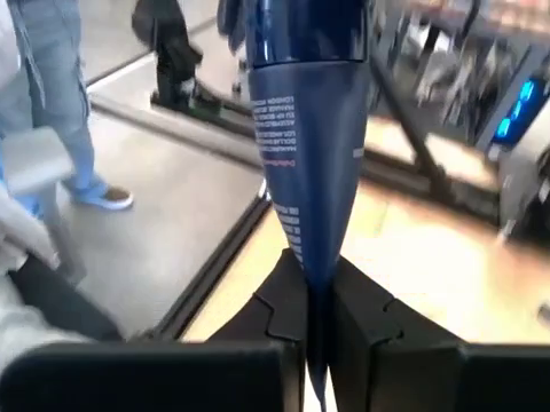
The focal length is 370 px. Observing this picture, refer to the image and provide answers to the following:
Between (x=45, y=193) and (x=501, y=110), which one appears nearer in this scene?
(x=45, y=193)

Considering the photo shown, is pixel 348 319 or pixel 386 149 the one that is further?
pixel 386 149

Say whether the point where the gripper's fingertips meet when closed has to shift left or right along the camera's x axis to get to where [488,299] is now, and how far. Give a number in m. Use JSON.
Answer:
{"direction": "right", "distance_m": 0.238}

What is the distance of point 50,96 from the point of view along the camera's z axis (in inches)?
42.62

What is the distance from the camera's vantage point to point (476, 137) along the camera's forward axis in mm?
2151

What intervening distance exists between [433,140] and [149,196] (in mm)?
1318

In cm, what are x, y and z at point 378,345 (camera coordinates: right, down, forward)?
(1.7, 2.2, 6.0)

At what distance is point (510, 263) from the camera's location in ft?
1.553

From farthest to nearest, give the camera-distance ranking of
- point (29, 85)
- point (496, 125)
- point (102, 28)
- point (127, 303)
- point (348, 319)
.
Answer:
point (102, 28)
point (496, 125)
point (127, 303)
point (29, 85)
point (348, 319)

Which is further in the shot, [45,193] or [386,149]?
[45,193]

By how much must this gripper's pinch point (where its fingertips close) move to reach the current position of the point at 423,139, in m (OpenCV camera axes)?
(0.188, -0.108, 0.388)

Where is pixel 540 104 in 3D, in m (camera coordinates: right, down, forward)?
(1.457, -0.557, 2.004)

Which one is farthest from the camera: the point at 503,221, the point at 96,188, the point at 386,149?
the point at 96,188

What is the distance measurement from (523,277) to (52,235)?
0.855 meters

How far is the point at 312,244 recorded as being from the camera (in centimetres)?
8.9

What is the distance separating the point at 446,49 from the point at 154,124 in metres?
2.104

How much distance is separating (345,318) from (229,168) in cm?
181.2

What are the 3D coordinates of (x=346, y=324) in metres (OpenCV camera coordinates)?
(0.015, 0.024, 0.075)

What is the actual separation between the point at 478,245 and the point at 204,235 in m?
1.186

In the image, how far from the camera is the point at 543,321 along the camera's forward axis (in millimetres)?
415

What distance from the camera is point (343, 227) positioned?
91mm

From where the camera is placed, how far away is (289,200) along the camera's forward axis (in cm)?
8.9

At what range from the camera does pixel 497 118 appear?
2049 mm

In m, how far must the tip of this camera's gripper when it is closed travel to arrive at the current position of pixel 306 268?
0.021

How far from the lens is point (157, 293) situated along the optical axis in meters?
1.323

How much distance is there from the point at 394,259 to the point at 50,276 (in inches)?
26.55

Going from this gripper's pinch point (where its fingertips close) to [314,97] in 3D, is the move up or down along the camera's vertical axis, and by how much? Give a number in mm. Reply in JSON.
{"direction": "up", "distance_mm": 41}
